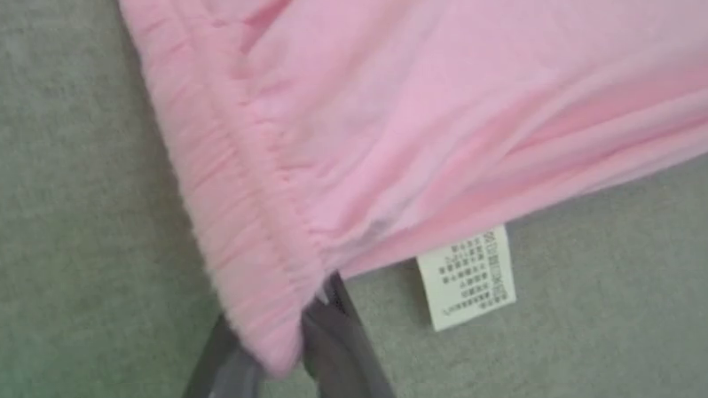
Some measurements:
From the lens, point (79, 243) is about 9.4cm away.
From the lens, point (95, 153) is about 9.9cm away.
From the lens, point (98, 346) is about 9.2cm away.
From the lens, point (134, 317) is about 9.7cm away.
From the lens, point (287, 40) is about 11.4cm away.
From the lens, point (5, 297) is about 8.5cm away.
